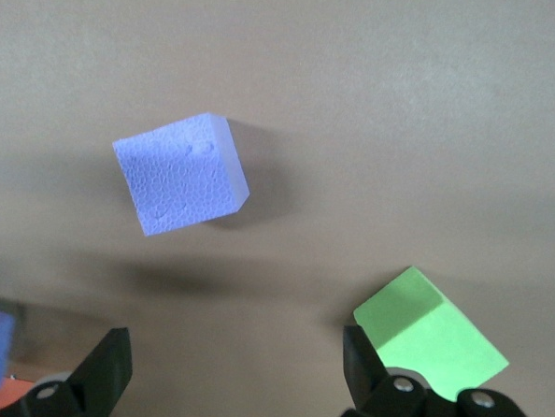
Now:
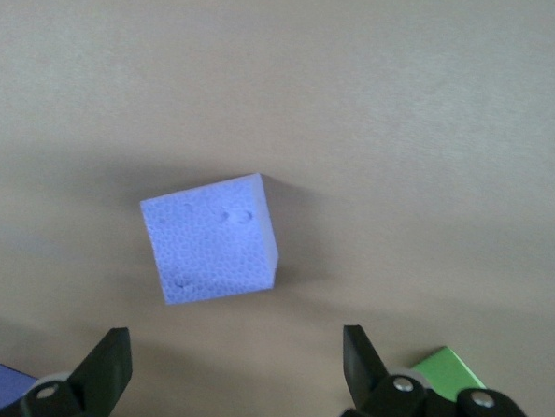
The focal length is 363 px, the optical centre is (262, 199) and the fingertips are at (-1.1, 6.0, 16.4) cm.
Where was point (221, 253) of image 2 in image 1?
[189, 183]
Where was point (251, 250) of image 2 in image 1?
[216, 177]
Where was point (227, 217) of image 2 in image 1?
[191, 149]
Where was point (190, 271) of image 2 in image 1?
[163, 203]
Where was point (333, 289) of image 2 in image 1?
[301, 220]
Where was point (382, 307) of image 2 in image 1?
[349, 234]
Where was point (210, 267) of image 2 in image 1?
[181, 198]
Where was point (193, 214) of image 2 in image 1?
[161, 149]
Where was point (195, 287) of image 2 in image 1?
[169, 217]
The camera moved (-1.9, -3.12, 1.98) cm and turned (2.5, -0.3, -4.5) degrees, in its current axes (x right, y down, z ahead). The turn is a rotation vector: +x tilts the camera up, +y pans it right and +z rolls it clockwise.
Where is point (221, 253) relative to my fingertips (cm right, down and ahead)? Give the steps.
In image 1: (189, 183)
Lens distortion: small
With the camera's turn undone = (189, 183) rotated by (-2.5, 0.3, 4.5) degrees = (192, 193)
Parallax in y = 193 - 253 = -60 px
Pixels from centre = 193 - 199 = -6 px
Depth = (focal length × move down - pixels from centre × move ahead) / parallax = (363 × (-3.12) - (-6) × 1.98) / (-60) = (-1132.56 - (-11.88)) / (-60) = -1120.68 / (-60) = 18.7 cm
Right of the camera = (x - centre x) × depth / focal length = (221 - 262) × 18.7 / 363 = -2.1 cm
Down from the camera = (y - centre y) × depth / focal length = (253 - 199) × 18.7 / 363 = 2.8 cm
Offset = (right, down, depth) - fingertips = (-2.1, 2.8, 18.7) - (-1.1, 6.0, 16.4) = (-1.0, -3.2, 2.3) cm
Between the fingers? no
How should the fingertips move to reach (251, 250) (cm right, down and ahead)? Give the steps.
In image 1: (216, 177)
Lens distortion: small
With the camera's turn undone = (216, 177) rotated by (-2.5, 0.3, 4.5) degrees = (219, 189)
Parallax in y = 189 - 250 = -61 px
Pixels from centre = 189 - 199 = -10 px
Depth = (focal length × move down - pixels from centre × move ahead) / parallax = (363 × (-3.12) - (-10) × 1.98) / (-61) = (-1132.56 - (-19.8)) / (-61) = -1112.76 / (-61) = 18.2 cm
Right of the camera = (x - centre x) × depth / focal length = (251 - 262) × 18.2 / 363 = -0.6 cm
Down from the camera = (y - centre y) × depth / focal length = (250 - 199) × 18.2 / 363 = 2.6 cm
Offset = (right, down, depth) - fingertips = (-0.6, 2.6, 18.2) - (-1.1, 6.0, 16.4) = (0.5, -3.4, 1.8) cm
Between the fingers? no
